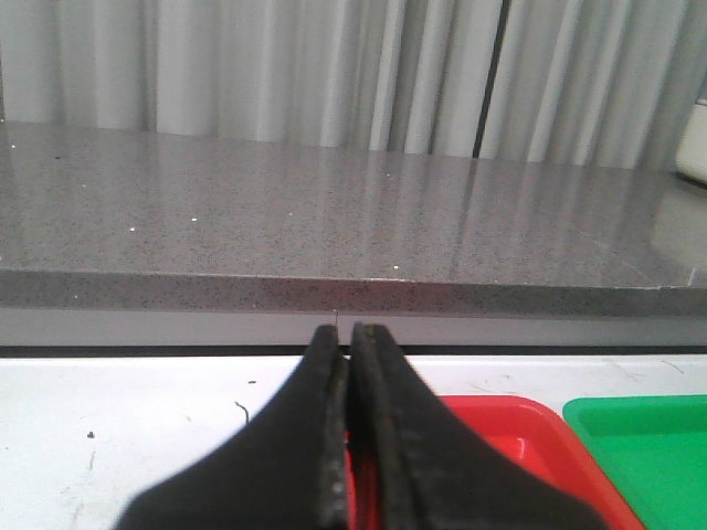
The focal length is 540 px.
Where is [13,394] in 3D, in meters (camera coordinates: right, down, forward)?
(-0.308, 0.139, 0.493)

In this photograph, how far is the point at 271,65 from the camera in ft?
3.474

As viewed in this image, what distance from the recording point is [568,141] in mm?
1272

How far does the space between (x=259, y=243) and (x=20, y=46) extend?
707 millimetres

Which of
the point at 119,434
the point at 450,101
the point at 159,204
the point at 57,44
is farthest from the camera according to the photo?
the point at 450,101

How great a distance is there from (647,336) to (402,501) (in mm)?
710

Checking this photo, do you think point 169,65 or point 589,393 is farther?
point 169,65

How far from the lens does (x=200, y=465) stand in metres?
0.067

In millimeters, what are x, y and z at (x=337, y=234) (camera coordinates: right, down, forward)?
(-22, -7, 687)

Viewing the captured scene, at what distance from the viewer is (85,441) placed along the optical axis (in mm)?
452

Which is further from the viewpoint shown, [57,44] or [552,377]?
[57,44]

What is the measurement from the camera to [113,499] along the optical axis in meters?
0.401

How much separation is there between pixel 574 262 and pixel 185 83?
2.546 ft

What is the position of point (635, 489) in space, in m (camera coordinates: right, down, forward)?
(0.219, 0.194, 0.426)

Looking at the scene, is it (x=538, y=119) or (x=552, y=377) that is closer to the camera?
(x=552, y=377)

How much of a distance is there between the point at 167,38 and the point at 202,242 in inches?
22.55

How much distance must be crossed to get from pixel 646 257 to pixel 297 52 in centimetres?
73.7

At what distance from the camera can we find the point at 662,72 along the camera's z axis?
1.210m

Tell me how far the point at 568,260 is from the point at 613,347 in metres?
0.119

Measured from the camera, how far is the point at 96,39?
3.280 feet

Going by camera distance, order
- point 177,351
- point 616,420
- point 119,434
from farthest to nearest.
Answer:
point 177,351
point 616,420
point 119,434

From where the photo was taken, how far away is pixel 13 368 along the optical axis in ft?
1.732

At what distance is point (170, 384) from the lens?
531mm
